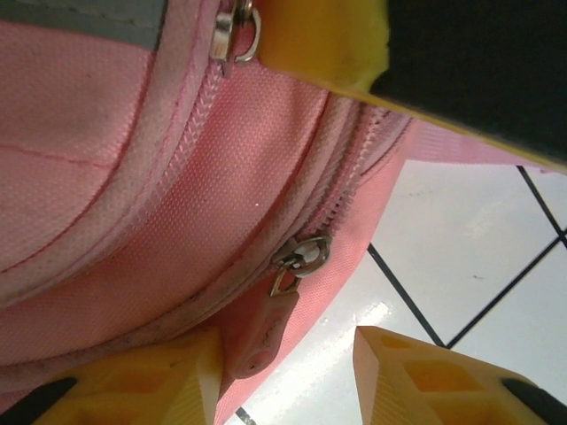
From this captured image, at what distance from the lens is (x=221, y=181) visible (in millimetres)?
70

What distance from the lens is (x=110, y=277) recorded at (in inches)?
2.89

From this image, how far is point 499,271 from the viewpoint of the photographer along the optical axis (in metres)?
0.196

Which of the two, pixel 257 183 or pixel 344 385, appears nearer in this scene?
pixel 257 183

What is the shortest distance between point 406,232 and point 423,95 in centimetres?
14.6

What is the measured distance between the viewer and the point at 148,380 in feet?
0.230

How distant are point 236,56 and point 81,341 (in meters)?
0.069

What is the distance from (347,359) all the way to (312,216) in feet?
0.411

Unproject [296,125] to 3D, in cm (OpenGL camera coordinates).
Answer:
(0.3, 1.8, -7.0)

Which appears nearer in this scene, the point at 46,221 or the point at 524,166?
the point at 46,221

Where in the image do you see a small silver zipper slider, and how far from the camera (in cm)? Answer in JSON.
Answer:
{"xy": [300, 258], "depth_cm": 8.0}

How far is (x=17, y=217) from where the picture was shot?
0.201 ft

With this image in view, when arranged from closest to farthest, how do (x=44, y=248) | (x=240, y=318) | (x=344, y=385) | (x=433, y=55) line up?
(x=433, y=55) → (x=44, y=248) → (x=240, y=318) → (x=344, y=385)

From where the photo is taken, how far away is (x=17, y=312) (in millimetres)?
72

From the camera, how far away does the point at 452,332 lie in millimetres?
190

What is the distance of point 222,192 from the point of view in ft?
0.233

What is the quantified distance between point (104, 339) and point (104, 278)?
1.5 centimetres

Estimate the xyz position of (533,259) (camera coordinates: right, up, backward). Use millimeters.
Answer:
(146, -26, -201)

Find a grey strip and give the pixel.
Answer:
(89, 13)
